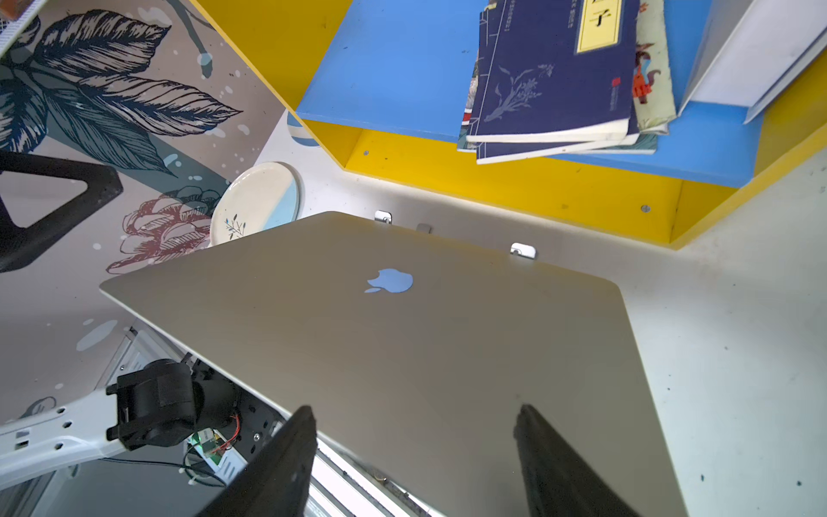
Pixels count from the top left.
[INFO] camera depth of the laptop at (397, 327): 16.5 centimetres.
[INFO] lens-to-apple logo at (392, 281) distance: 21.1 centimetres.
[INFO] the apple logo at (392, 281) left/right of gripper: Left.
[INFO] the laptop at (397, 327) L/R of the gripper: Left.
